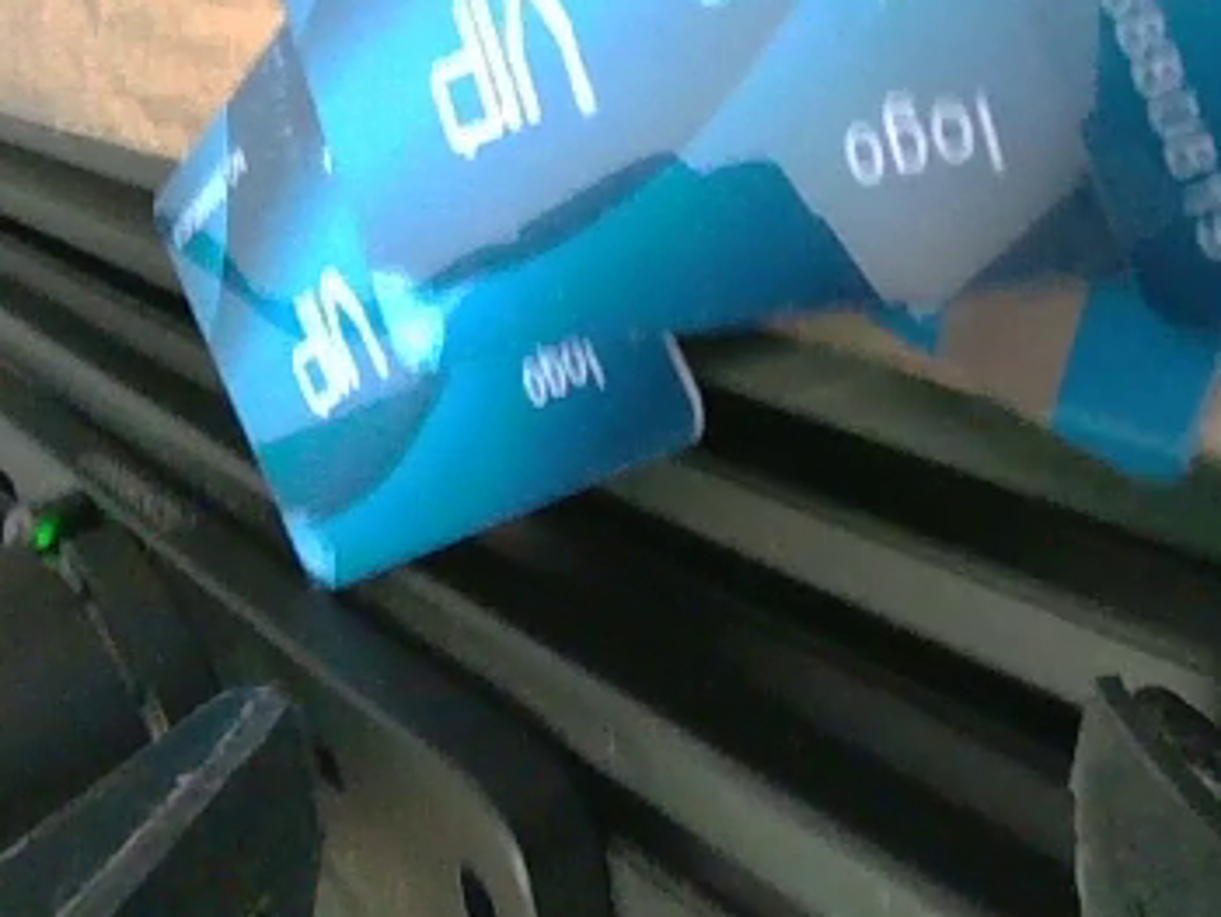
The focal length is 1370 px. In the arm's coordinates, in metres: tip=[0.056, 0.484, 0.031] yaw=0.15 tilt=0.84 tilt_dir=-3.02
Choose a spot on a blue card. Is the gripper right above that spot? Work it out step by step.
Blue card: pixel (392, 444)
Where the gripper would land: (898, 646)
Offset right in the picture: about -0.060 m
Offset up in the picture: about -0.004 m
Picture right, in the arm's axes = (cos(yaw), sin(yaw)) = (cos(0.15), sin(0.15)) = (0.989, 0.149)
Picture up, in the arm's axes = (-sin(yaw), cos(yaw)) = (-0.149, 0.989)
Move = offset right * picture right + offset up * picture up = -0.060 * (0.989, 0.149) + (-0.004) * (-0.149, 0.989) = (-0.059, -0.013) m
Goal = tip + move = (0.056, 0.484) + (-0.059, -0.013) = (-0.003, 0.471) m
Length of the move = sqrt((-0.059)^2 + (-0.013)^2) = 0.060 m
Lined up (within 0.02 m)? 0.060 >= 0.02, so no
